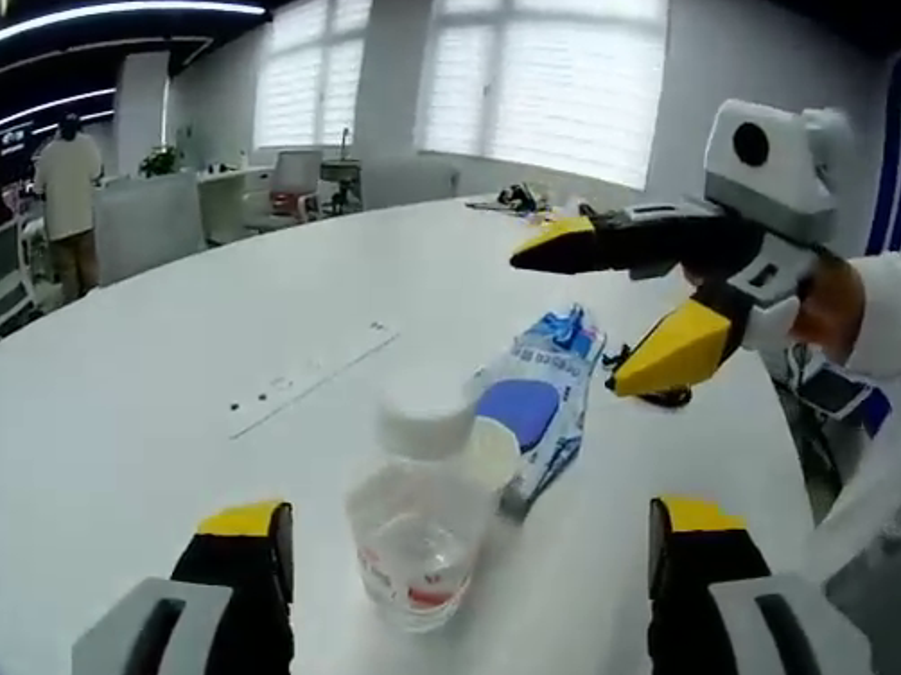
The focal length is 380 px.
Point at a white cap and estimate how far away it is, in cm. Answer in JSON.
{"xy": [426, 404], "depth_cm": 11.1}
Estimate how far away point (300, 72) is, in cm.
284.8
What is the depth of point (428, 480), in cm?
11.7
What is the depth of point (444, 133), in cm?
249.5
